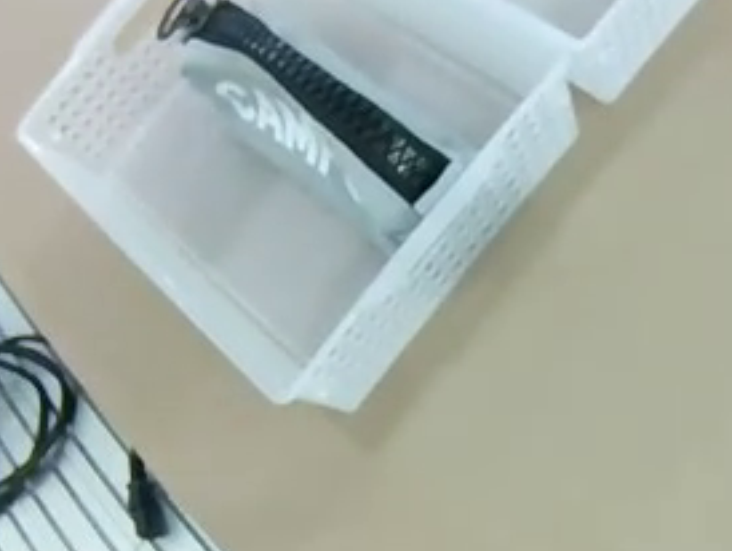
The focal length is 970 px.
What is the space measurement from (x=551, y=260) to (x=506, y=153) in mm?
65

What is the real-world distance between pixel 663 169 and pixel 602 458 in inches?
5.99

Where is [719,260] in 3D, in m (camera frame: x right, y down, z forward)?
(0.170, -0.008, 0.450)

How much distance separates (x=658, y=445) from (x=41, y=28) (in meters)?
0.58

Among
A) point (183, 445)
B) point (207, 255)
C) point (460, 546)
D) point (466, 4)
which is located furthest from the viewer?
point (207, 255)

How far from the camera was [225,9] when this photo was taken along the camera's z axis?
0.52 metres

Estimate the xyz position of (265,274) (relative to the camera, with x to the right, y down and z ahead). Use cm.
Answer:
(-5.8, -0.1, 56.2)

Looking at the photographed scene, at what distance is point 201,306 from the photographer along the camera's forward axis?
50.0 cm

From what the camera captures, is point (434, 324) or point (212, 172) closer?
point (434, 324)

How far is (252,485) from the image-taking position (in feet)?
1.70

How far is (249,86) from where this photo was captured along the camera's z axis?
20.19 inches

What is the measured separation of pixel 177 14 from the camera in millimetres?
579

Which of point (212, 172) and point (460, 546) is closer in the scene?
point (460, 546)

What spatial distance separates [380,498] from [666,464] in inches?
5.70

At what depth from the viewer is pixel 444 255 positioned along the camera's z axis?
474mm

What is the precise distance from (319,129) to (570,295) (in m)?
0.15

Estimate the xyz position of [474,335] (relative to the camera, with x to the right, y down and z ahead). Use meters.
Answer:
(0.055, 0.030, 0.492)

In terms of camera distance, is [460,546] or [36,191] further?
[36,191]

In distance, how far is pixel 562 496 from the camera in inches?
17.46

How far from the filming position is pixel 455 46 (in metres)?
0.54

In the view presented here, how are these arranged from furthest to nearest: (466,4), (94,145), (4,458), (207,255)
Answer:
(4,458)
(94,145)
(207,255)
(466,4)

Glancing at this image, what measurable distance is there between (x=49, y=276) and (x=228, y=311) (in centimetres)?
17.7

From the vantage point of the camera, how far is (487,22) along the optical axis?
1.595ft
